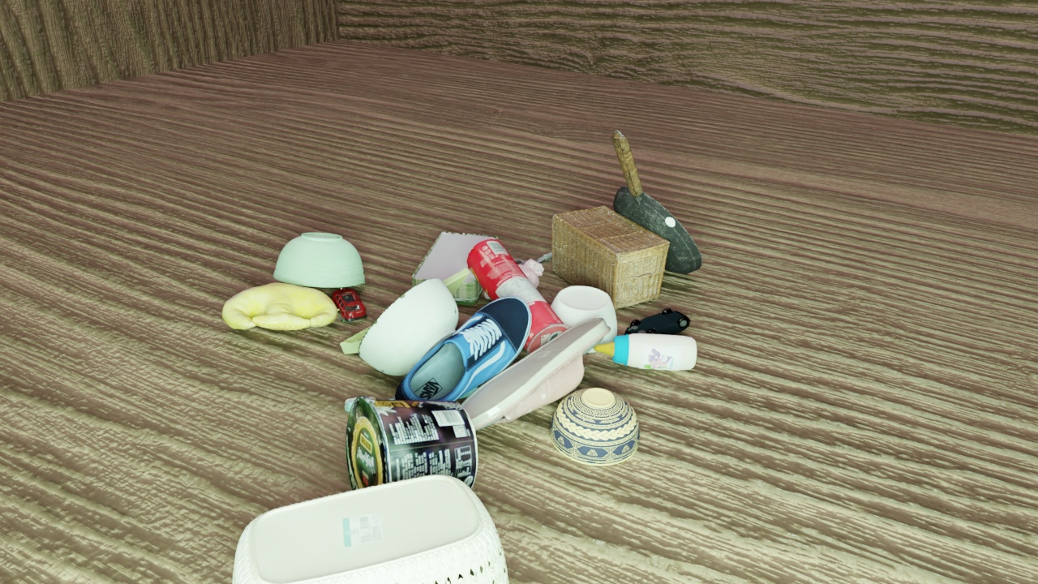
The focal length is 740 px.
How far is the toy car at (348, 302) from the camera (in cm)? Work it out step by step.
Edges: (340, 288), (356, 320)
Actual span ≈ 5.7 cm
Span in pixels = √((356 - 340)² + (320 - 288)²) = 36 px
Distance from the camera = focal length × actual span / span in pixels = 740 × 5.7 / 36 = 117.2 cm
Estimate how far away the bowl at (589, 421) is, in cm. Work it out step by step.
Edges: (550, 426), (639, 427)
Actual span ≈ 11.0 cm
Span in pixels = √((639 - 550)² + (427 - 426)²) = 89 px
Distance from the camera = focal length × actual span / span in pixels = 740 × 11.0 / 89 = 91.5 cm
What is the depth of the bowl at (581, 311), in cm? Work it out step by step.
Edges: (551, 301), (617, 332)
Actual span ≈ 11.3 cm
Span in pixels = √((617 - 551)² + (332 - 301)²) = 73 px
Distance from the camera = focal length × actual span / span in pixels = 740 × 11.3 / 73 = 114.5 cm
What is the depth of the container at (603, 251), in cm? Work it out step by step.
Edges: (552, 225), (661, 284)
Actual span ≈ 21.5 cm
Span in pixels = √((661 - 552)² + (284 - 225)²) = 124 px
Distance from the camera = focal length × actual span / span in pixels = 740 × 21.5 / 124 = 128.3 cm
